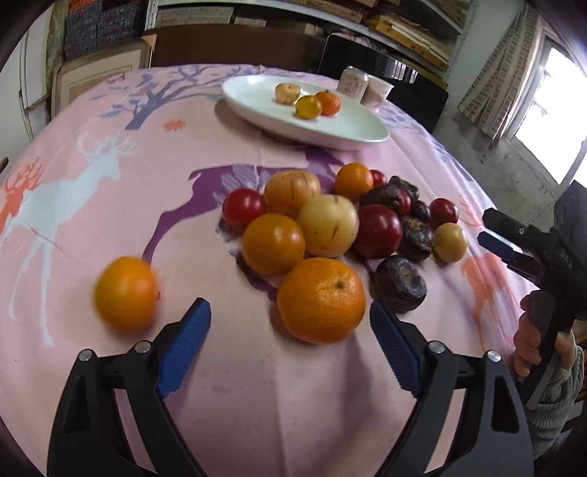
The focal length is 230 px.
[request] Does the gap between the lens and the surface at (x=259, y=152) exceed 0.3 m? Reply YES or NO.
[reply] NO
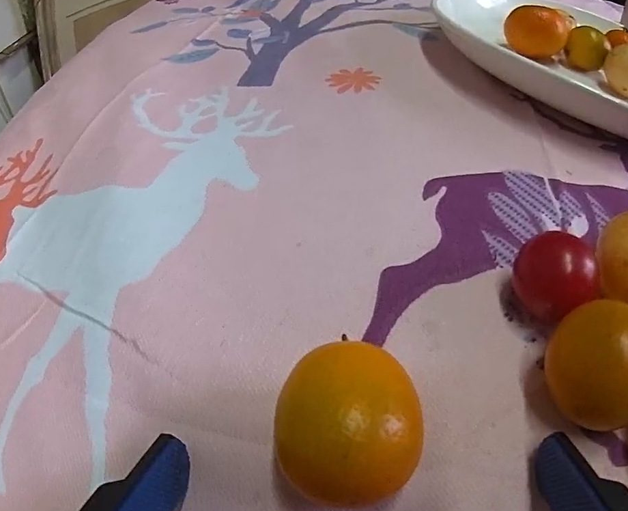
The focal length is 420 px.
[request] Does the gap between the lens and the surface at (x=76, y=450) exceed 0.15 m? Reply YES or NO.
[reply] NO
